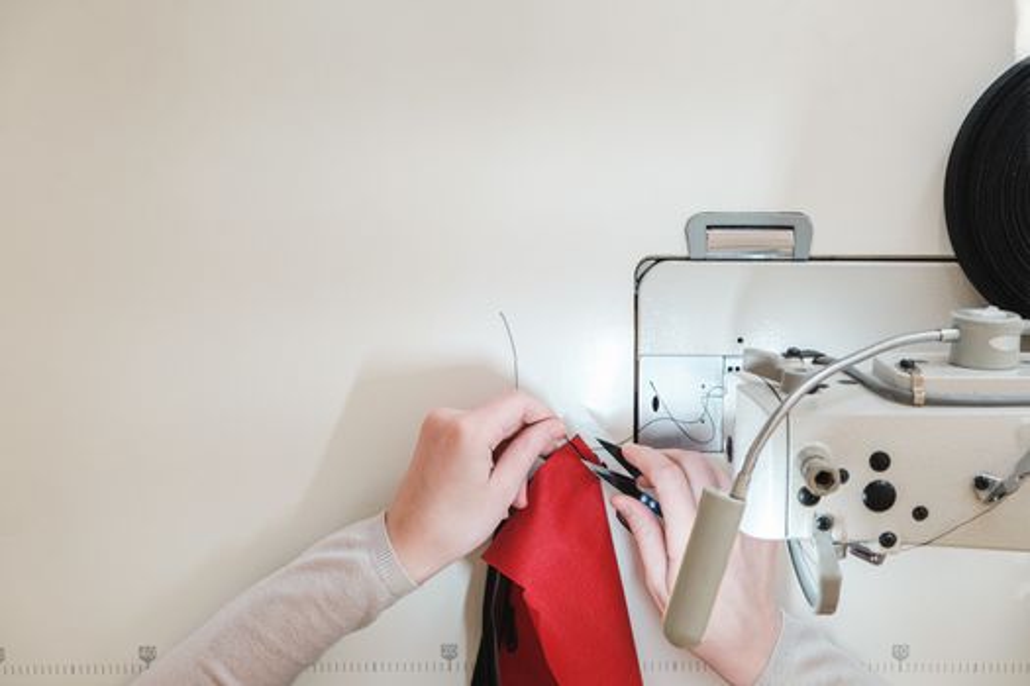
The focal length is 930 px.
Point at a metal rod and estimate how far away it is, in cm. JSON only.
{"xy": [815, 383], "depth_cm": 47.7}
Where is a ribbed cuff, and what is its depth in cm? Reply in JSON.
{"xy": [387, 559], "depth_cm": 63.1}
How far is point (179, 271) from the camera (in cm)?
68.2
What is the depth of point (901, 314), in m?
0.67
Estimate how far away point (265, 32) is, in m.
0.66
